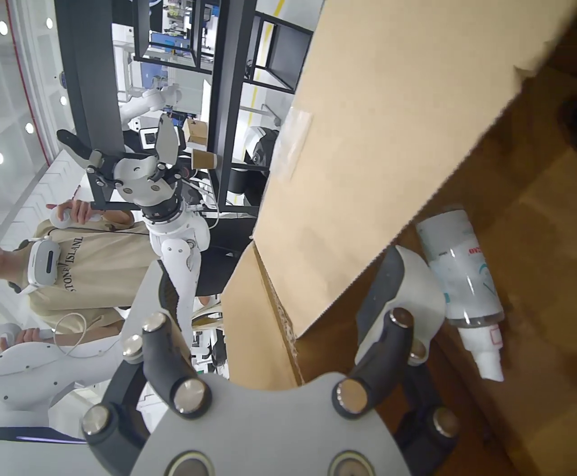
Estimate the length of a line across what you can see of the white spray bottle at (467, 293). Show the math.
True size ≈ 13.7 cm
Endpoints: (440, 214), (498, 382)
Size in the image = √((498 − 440)² + (382 − 214)²) = 178 px
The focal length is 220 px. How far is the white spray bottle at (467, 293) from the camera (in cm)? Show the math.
Distance = focal length × true size / size in the image = 220 × 13.7 / 178 = 16.9 cm
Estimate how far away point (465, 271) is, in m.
0.162
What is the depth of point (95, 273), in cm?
69.7
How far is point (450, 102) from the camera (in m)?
0.065
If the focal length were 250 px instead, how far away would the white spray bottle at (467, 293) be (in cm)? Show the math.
Distance = focal length × true size / size in the image = 250 × 13.7 / 178 = 19.2 cm
